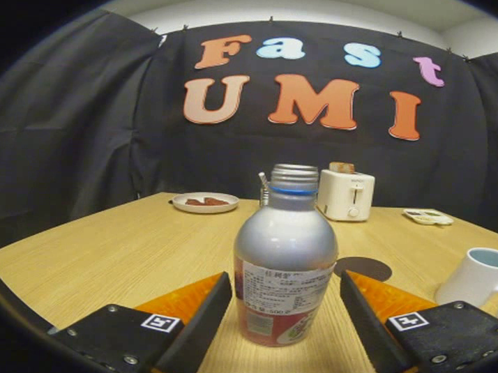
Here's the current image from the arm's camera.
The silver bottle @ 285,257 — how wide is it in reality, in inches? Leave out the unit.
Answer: 2.6
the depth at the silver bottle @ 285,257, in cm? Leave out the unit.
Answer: 13.0
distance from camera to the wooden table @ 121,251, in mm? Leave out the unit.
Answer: 307
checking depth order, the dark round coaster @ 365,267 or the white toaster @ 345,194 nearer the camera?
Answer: dark round coaster
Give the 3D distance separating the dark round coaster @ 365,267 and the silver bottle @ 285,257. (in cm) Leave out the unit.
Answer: 26.5
